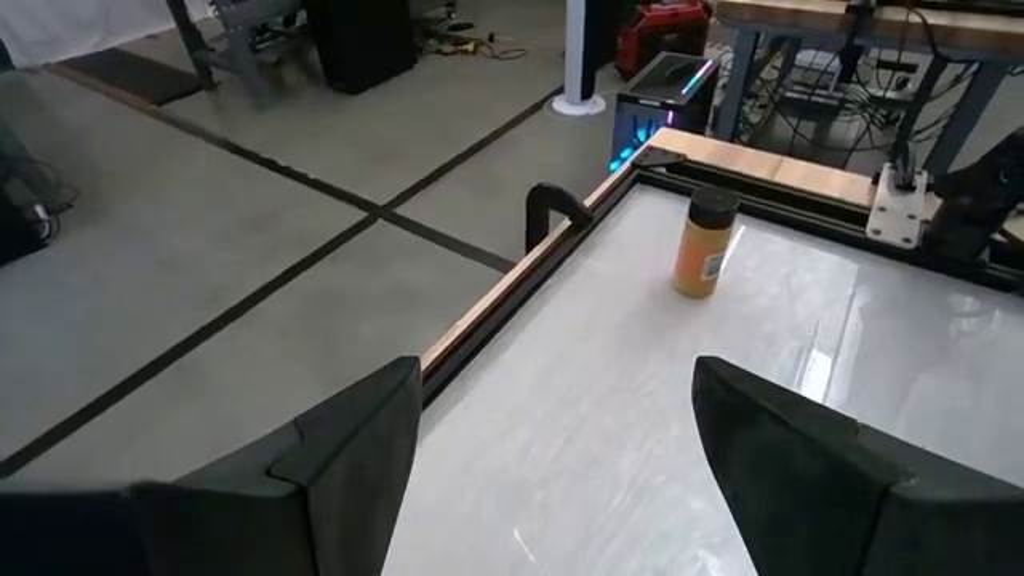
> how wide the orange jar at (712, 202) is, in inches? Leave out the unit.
1.7
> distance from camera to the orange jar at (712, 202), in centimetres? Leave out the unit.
49.6
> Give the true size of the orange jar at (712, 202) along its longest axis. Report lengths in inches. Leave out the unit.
4.6
